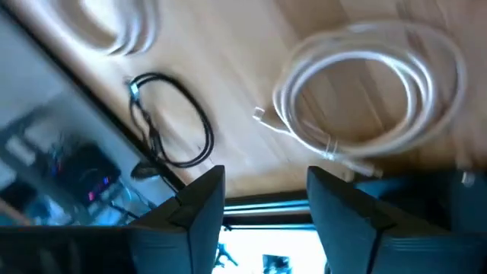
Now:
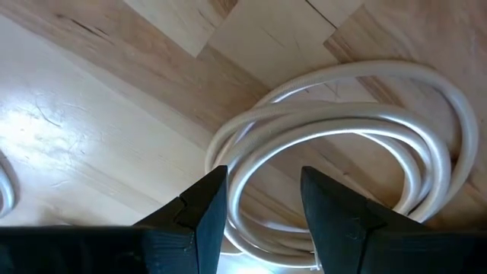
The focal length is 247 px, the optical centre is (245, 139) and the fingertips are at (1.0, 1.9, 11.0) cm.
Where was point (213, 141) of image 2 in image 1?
[297, 46]
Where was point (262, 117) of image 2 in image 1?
[337, 37]
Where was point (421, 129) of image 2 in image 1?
[429, 75]
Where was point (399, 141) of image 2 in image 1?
[413, 80]
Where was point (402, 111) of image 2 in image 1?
[424, 59]
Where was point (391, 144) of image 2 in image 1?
[407, 79]
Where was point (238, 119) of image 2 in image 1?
[322, 35]
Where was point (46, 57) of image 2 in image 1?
out of view
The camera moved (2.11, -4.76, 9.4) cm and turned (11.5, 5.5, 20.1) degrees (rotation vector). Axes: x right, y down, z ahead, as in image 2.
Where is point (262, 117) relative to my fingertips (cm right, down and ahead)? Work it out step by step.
In image 1: (337, 37)
Lens distortion: small
Without the rotation = (337, 37) rotated by (-11.5, -5.5, -20.1) degrees = (278, 73)
Disparity in y = 73 − 117 = -44 px
Pixels from centre = 73 − 139 = -66 px
Depth = (focal length × move down − pixels from centre × move ahead) / disparity = (247 × (-4.76) − (-66) × 9.4) / (-44) = (-1175.72 − (-620.4)) / (-44) = -555.32 / (-44) = 12.6 cm
Right of the camera = (x − centre x) × depth / focal length = (262 − 245) × 12.6 / 247 = 0.9 cm
Down from the camera = (y − centre y) × depth / focal length = (117 − 139) × 12.6 / 247 = -1.1 cm
From the fingertips = (right, down, depth) − fingertips = (0.9, -1.1, 12.6) − (1.0, 1.9, 11.0) = (-0.1, -3.0, 1.6) cm
Would the fingertips close on that exact spot? no
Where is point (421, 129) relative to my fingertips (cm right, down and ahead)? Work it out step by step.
In image 1: (429, 75)
Lens distortion: small
Without the rotation = (429, 75) rotated by (-11.5, -5.5, -20.1) degrees = (366, 79)
Disparity in x = 366 − 421 = -55 px
Pixels from centre = 366 − 245 = 121 px
Depth = (focal length × move right − pixels from centre × move ahead) / disparity = (247 × 2.11 − 121 × 9.4) / (-55) = (521.17 − 1137.4) / (-55) = -616.23 / (-55) = 11.2 cm
Right of the camera ≈ 8.1 cm
Down from the camera ≈ -0.5 cm
From the fingertips = (right, down, depth) − fingertips = (8.1, -0.5, 11.2) − (1.0, 1.9, 11.0) = (7.1, -2.4, 0.2) cm
Would the fingertips close on that exact spot? no
